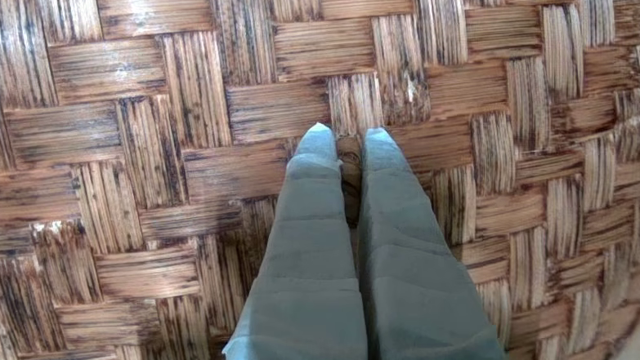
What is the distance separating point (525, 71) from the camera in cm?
15.4

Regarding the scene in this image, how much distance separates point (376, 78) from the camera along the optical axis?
0.466 feet

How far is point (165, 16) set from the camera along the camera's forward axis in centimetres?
12.5

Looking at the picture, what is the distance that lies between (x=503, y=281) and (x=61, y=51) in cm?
13.9

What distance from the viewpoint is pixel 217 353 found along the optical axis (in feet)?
0.467

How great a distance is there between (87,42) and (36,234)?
0.048 meters

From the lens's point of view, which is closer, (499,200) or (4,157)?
(4,157)

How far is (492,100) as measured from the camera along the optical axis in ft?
0.502

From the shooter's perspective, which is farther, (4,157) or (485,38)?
(485,38)

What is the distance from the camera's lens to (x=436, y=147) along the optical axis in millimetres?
151

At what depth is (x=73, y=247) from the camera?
12.8 cm

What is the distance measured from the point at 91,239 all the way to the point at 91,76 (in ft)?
0.130

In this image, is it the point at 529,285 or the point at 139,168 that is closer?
the point at 139,168

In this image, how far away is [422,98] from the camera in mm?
147

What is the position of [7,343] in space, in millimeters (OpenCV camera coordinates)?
(-77, 40, 128)

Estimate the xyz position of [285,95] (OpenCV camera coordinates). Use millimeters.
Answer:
(-9, -22, 135)

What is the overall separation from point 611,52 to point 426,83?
61 millimetres

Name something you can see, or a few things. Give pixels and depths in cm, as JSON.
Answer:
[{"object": "lid", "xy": [105, 112], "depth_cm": 12.4}]
